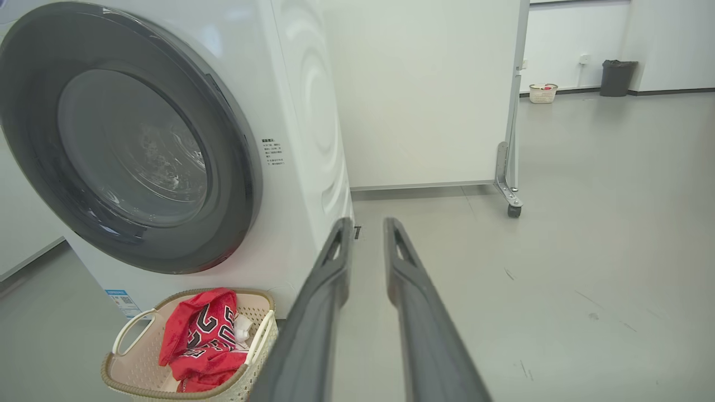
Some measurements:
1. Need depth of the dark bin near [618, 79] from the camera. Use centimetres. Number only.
244.7
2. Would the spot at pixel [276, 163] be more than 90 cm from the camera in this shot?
No
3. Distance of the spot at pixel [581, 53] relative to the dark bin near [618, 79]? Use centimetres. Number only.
49.5
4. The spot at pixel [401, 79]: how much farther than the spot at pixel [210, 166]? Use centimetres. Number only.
43.0
